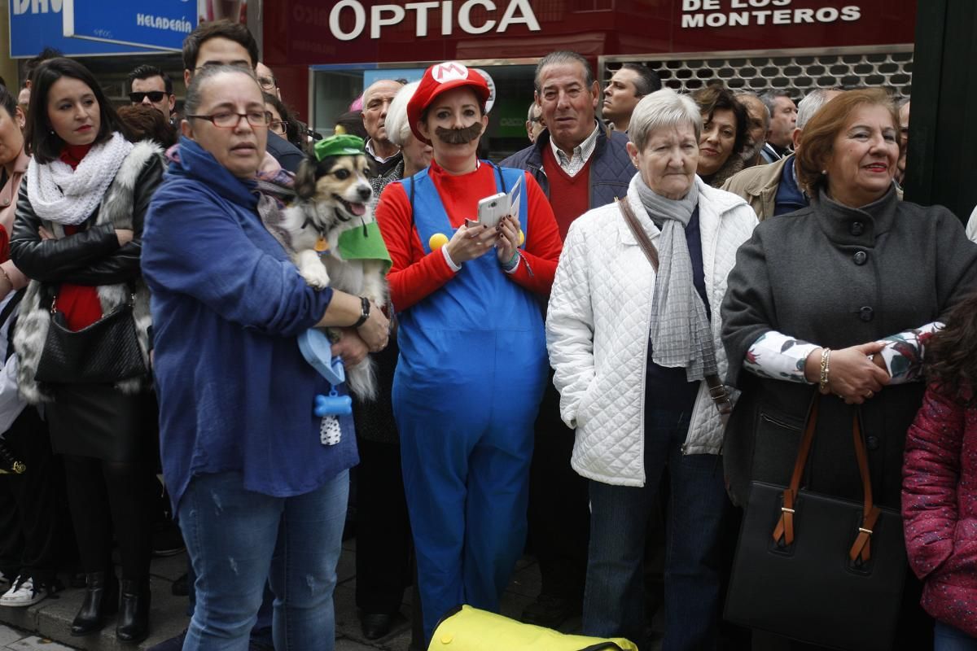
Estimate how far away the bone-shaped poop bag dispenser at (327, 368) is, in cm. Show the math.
Endpoints: (314, 328), (335, 417)
Real size ≈ 26.1 cm
Size in the image = √((335 - 314)² + (417 - 328)²) = 91 px
Focal length ≈ 1020 px
Distance = focal length × real size / size in the image = 1020 × 26.1 / 91 = 292.5 cm
